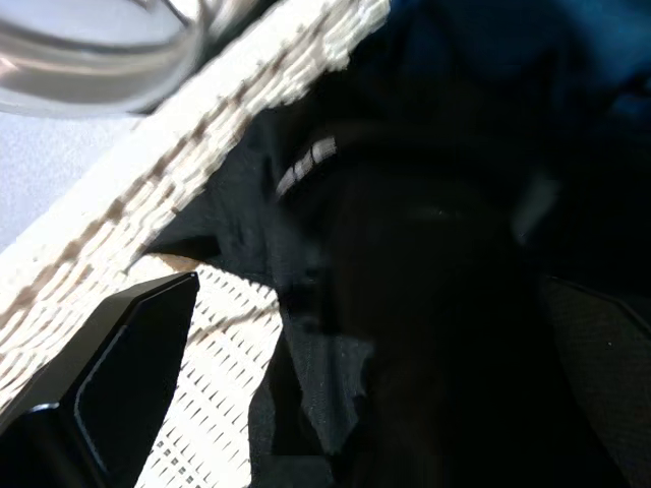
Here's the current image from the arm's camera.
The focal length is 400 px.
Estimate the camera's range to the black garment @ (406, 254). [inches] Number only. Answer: 4.2
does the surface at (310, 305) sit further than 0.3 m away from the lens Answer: No.
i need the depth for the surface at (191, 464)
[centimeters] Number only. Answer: 17.1
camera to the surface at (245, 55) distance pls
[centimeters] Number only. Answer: 16.2
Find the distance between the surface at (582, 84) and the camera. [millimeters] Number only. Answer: 143
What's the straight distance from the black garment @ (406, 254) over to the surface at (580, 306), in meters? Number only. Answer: 0.042
